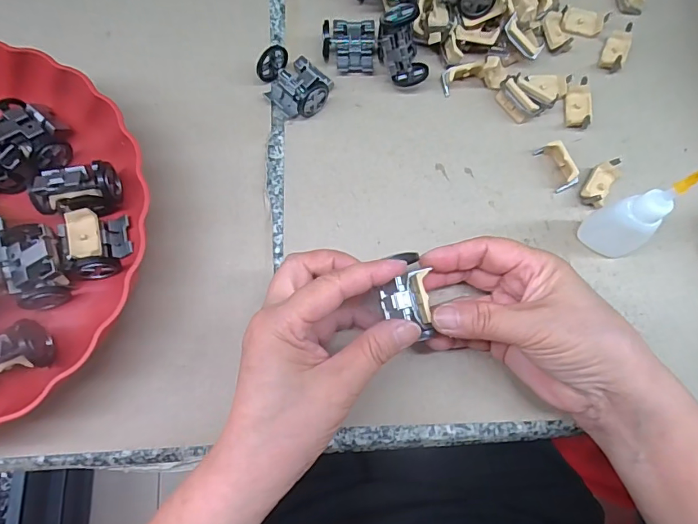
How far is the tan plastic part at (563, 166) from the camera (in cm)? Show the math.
Endpoints: (545, 144), (570, 187)
Real size ≈ 3.6 cm
Size in the image = sqrt((570 - 545)^2 + (187 - 144)^2) = 50 px
Focal length ≈ 450 px
Distance = focal length * real size / size in the image = 450 * 3.6 / 50 = 32.4 cm
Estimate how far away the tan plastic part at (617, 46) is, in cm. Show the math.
Endpoints: (631, 21), (610, 72)
Real size ≈ 4.4 cm
Size in the image = sqrt((631 - 610)^2 + (72 - 21)^2) = 55 px
Distance = focal length * real size / size in the image = 450 * 4.4 / 55 = 36.0 cm
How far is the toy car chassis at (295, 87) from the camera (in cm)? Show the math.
Endpoints: (260, 56), (321, 109)
Real size ≈ 6.0 cm
Size in the image = sqrt((321 - 260)^2 + (109 - 56)^2) = 81 px
Distance = focal length * real size / size in the image = 450 * 6.0 / 81 = 33.3 cm
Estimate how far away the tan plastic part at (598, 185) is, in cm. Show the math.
Endpoints: (618, 157), (594, 207)
Real size ≈ 4.0 cm
Size in the image = sqrt((618 - 594)^2 + (207 - 157)^2) = 55 px
Distance = focal length * real size / size in the image = 450 * 4.0 / 55 = 32.7 cm
